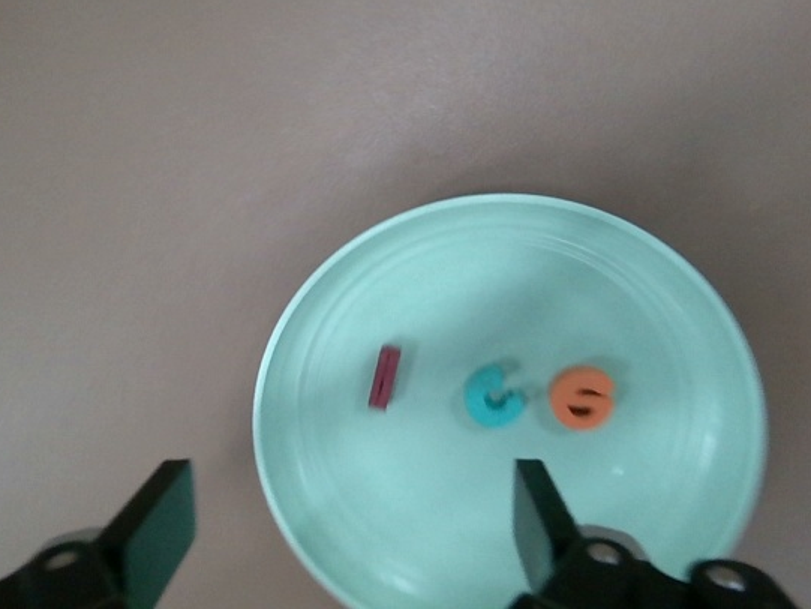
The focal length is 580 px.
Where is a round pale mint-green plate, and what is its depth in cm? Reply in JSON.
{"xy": [357, 311], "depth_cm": 23.8}
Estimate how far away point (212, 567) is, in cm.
27.4
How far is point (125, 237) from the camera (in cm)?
25.1
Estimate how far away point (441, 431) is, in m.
0.247
